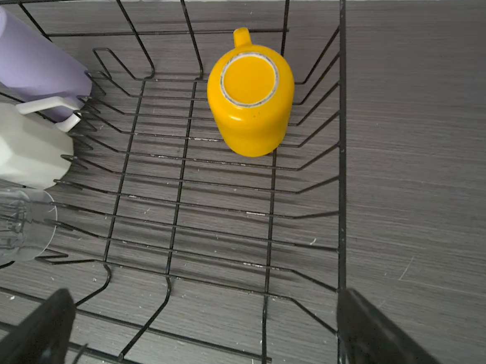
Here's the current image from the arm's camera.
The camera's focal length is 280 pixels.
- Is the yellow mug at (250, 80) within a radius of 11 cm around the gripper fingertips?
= no
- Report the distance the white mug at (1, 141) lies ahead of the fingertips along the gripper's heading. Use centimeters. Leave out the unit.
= 18.7
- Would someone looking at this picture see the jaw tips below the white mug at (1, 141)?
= yes
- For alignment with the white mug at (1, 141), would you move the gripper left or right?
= left
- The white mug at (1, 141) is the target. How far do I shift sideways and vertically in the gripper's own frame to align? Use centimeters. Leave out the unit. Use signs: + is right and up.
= [-21.1, -3.6]
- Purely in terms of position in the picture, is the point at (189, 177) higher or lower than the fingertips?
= higher
